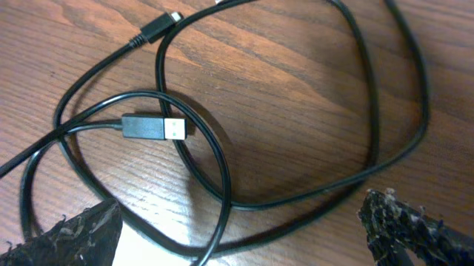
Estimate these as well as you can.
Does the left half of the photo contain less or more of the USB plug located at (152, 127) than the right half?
more

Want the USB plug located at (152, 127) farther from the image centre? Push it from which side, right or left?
right

